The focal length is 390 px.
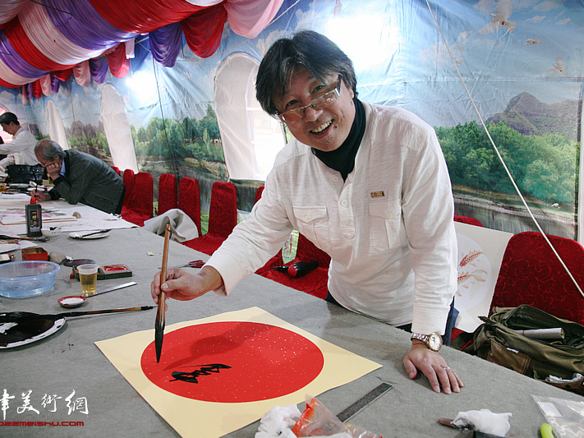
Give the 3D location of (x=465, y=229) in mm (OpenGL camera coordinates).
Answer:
(1017, -63, -2302)

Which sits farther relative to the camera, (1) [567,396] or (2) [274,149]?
(2) [274,149]

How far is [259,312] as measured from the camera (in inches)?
49.0

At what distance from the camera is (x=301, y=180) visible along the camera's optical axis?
125cm

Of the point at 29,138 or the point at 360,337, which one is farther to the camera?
the point at 29,138

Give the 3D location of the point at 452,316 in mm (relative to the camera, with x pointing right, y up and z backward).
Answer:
(526, -321, -1287)

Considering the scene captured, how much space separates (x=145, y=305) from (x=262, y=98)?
30.4 inches

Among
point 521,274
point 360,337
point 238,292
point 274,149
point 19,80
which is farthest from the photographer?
point 19,80

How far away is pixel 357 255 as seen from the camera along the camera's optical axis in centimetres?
118

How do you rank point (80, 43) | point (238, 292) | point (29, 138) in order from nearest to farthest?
point (238, 292) → point (80, 43) → point (29, 138)

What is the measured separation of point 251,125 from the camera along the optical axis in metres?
4.13

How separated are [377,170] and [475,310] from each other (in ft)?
4.89

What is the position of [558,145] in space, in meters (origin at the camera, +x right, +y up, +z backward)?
(1.33, 0.36, -1.95)

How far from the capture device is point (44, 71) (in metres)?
7.69

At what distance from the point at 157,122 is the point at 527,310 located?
518cm

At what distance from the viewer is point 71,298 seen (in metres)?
1.29

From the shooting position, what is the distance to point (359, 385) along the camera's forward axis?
2.78 ft

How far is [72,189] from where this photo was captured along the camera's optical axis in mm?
3887

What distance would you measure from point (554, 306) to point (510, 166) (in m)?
0.82

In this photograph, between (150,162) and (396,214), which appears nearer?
(396,214)

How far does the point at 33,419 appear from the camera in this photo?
709 millimetres

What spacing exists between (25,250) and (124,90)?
17.0 feet

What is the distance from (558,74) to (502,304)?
1138mm
